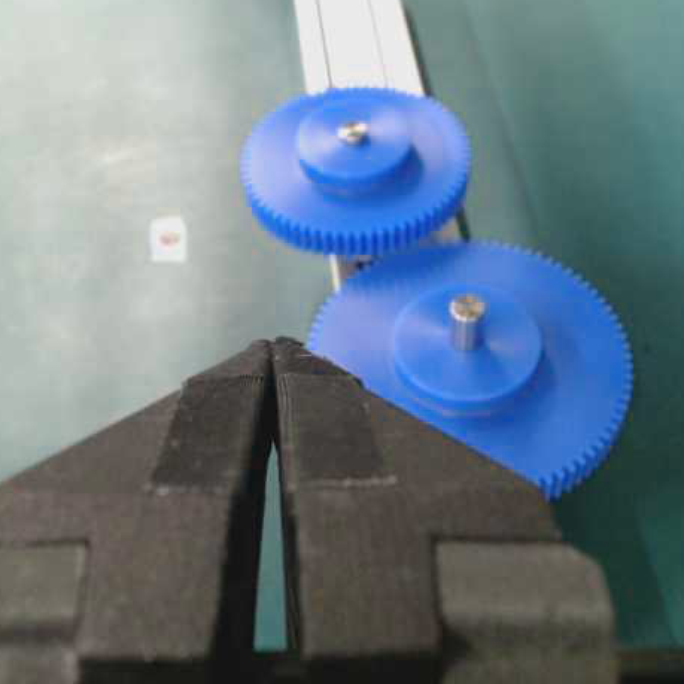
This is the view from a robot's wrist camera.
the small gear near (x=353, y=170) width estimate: 9.5 cm
